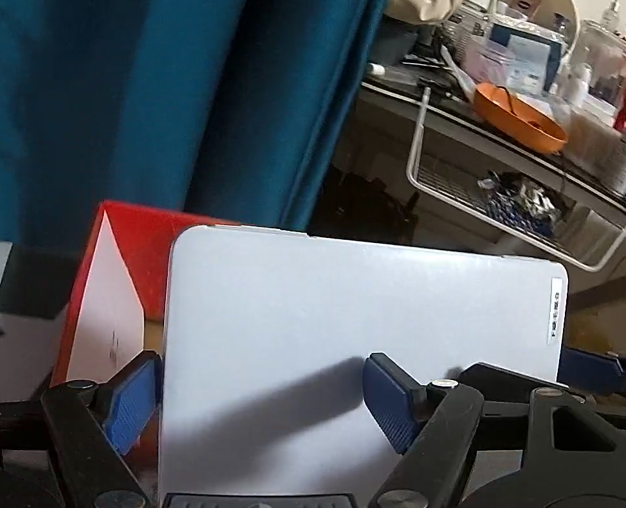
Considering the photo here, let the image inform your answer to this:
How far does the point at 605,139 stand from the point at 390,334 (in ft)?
2.083

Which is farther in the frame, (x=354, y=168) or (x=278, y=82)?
(x=354, y=168)

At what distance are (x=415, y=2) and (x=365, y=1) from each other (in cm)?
13.9

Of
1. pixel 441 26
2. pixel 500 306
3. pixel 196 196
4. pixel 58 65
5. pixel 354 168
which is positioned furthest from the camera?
pixel 354 168

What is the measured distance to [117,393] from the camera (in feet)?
0.336

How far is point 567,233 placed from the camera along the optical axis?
69.6 cm

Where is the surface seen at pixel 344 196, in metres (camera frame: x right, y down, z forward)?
(0.066, -0.119, 0.991)

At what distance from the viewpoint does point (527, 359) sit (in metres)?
0.187

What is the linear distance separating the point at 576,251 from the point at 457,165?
23.3 cm

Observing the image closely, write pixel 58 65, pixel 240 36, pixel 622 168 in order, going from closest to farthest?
pixel 58 65, pixel 240 36, pixel 622 168

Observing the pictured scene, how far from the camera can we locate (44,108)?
375 millimetres

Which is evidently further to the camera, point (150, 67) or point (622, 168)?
point (622, 168)

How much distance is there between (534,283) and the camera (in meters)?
0.191

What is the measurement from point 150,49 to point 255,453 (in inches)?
13.31

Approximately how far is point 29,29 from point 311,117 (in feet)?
0.962

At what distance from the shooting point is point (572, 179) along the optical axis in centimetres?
59.0

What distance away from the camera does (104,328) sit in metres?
0.306

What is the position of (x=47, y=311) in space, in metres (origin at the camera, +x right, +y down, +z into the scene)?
(-0.251, 0.056, 0.408)

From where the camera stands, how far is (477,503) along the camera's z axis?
0.058 metres

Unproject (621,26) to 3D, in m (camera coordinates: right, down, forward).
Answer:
(0.731, -0.513, 0.850)

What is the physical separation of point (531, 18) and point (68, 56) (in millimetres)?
947

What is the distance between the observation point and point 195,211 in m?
0.524

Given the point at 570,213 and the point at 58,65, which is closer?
the point at 58,65
